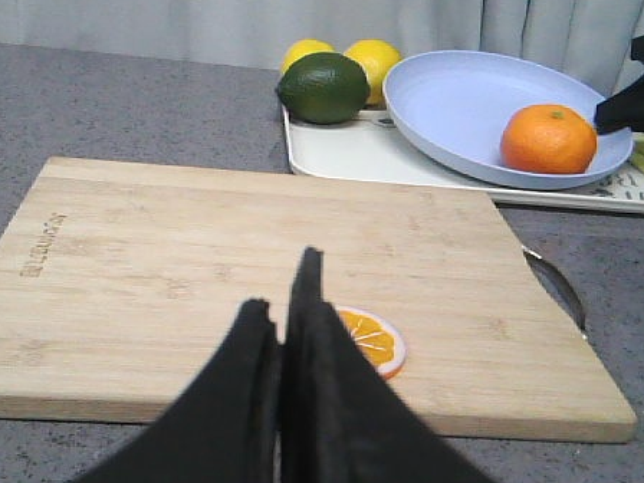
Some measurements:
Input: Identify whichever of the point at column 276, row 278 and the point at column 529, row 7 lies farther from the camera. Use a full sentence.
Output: Measured from the camera, the farther of the point at column 276, row 278 and the point at column 529, row 7 is the point at column 529, row 7.
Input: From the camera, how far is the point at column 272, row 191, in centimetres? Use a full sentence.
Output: The depth of the point at column 272, row 191 is 50.3 cm.
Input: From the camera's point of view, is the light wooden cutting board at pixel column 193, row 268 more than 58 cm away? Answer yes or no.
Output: No.
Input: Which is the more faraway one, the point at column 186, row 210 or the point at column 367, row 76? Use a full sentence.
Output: Comparing the point at column 186, row 210 with the point at column 367, row 76, the object at greater depth is the point at column 367, row 76.
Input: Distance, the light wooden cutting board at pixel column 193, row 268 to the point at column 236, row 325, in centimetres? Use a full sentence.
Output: The actual distance between the light wooden cutting board at pixel column 193, row 268 and the point at column 236, row 325 is close to 30.1 cm.
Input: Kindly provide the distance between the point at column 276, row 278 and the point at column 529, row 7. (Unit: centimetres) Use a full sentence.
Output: The actual distance between the point at column 276, row 278 and the point at column 529, row 7 is close to 57.1 cm.
